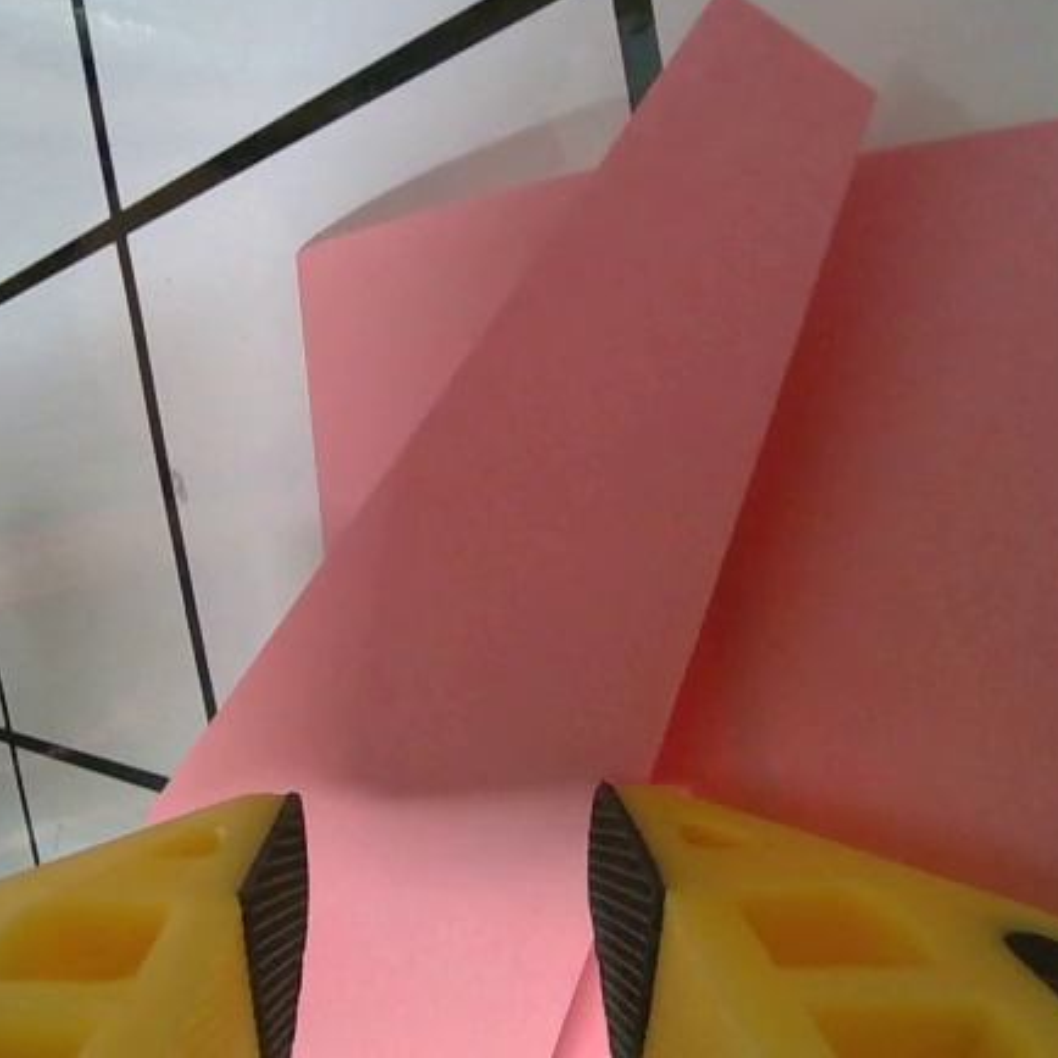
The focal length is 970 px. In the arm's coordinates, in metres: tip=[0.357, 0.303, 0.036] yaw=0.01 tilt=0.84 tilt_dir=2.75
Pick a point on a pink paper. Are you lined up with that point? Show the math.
Pink paper: at (947, 674)
Spot straight below the gripper: (527, 796)
Error right in the picture ~ 0.036 m
Error up in the picture ~ 0.021 m
Picture right, in the arm's axes = (cos(yaw), sin(yaw)) = (cos(0.01), sin(0.01)) = (1.000, 0.010)
Picture up, in the arm's axes = (-sin(yaw), cos(yaw)) = (-0.010, 1.000)
Move = error right * picture right + error up * picture up = 0.036 * (1.000, 0.010) + 0.021 * (-0.010, 1.000) = (0.036, 0.021) m
Target = tip + move = (0.357, 0.303) + (0.036, 0.021) = (0.393, 0.324) m
Distance to move = sqrt(0.036**2 + 0.021**2) = 0.042 m
Lined up (within 0.02 m)? 0.042 >= 0.02, so no
